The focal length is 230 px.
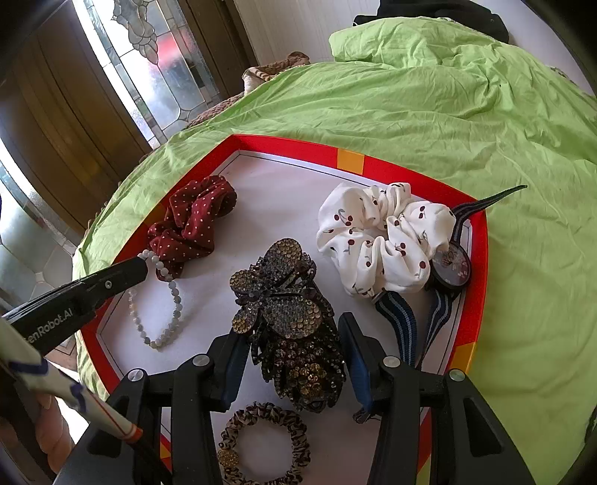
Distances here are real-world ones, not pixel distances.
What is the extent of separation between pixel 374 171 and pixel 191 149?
266 mm

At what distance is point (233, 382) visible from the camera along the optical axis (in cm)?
7.6

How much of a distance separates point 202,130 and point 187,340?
13.72 inches

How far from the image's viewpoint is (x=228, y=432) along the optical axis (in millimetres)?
99

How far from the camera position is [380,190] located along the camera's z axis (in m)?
0.145

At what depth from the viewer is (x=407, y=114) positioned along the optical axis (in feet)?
0.813

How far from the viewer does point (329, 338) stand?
0.093 metres

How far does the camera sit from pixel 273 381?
4.64 inches

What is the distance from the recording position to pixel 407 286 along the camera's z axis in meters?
0.102

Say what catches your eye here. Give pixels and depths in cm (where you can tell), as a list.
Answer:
- rhinestone butterfly hair clip (284, 299): 9.5 cm
- red-rimmed tray (284, 144): 20.6 cm
- white cherry-print scrunchie (377, 239): 11.8 cm
- pale green bead bracelet (164, 299)
- striped-strap watch (452, 265): 12.8 cm
- animal-print scrunchie (263, 444): 9.8 cm

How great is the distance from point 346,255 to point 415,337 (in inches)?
2.36

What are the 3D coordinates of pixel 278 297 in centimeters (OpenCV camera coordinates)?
(-0.7, 1.7, 9.6)

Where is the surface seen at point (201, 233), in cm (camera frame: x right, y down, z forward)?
(-6.9, -1.8, 15.8)

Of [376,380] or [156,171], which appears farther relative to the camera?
[156,171]

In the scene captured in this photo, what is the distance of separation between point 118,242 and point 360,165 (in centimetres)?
29.0

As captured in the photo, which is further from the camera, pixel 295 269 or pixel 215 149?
pixel 215 149

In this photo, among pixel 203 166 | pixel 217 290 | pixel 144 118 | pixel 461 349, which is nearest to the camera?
pixel 461 349

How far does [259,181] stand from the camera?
0.695 ft
